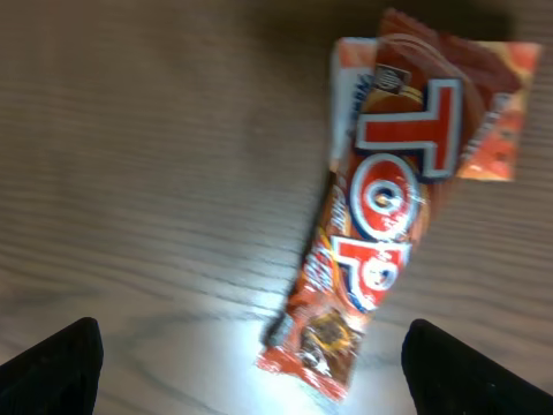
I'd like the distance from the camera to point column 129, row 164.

~19.3 cm

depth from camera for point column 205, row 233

~19.8 cm

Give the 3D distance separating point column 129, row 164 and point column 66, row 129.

~3.9 cm

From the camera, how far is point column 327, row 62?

~17.6 cm

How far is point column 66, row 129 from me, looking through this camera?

~19.1 cm

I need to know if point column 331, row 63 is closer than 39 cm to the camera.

Yes

